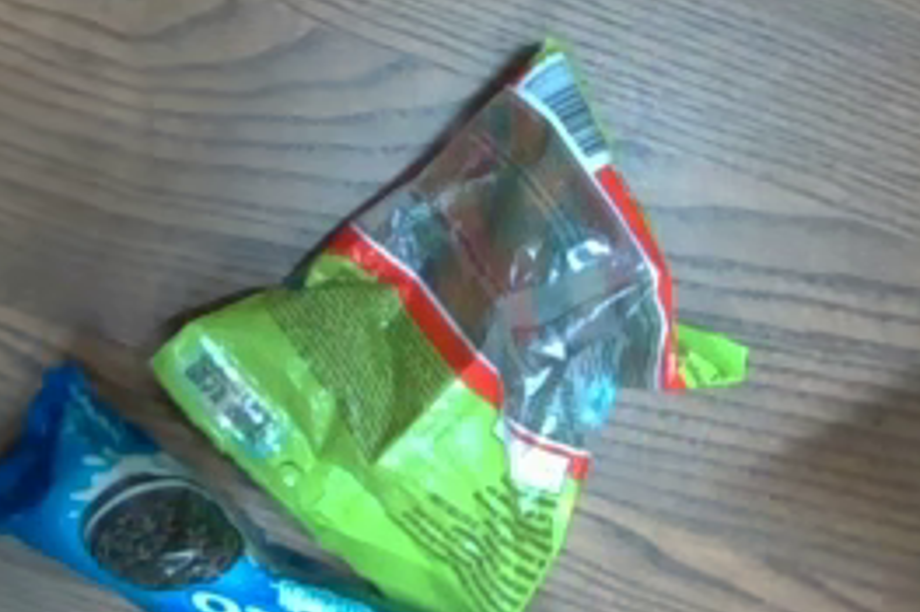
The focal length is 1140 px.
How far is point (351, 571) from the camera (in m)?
0.377
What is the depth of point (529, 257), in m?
0.345
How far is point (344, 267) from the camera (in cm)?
35.8
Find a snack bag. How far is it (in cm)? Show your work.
Pixel: (404, 386)
Edges: (302, 517), (651, 243)
Span in pixels = sqrt((651 - 302)**2 + (517 - 243)**2) = 444 px
Physical span ~ 13.7 cm
Depth = focal length * physical span / span in pixels = 1140 * 13.7 / 444 = 35.2 cm
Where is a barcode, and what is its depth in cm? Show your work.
Pixel: (550, 89)
Edges: (536, 68), (608, 148)
Span in pixels = sqrt((608 - 536)**2 + (148 - 68)**2) = 108 px
Physical span ~ 3.4 cm
Depth = focal length * physical span / span in pixels = 1140 * 3.4 / 108 = 35.9 cm
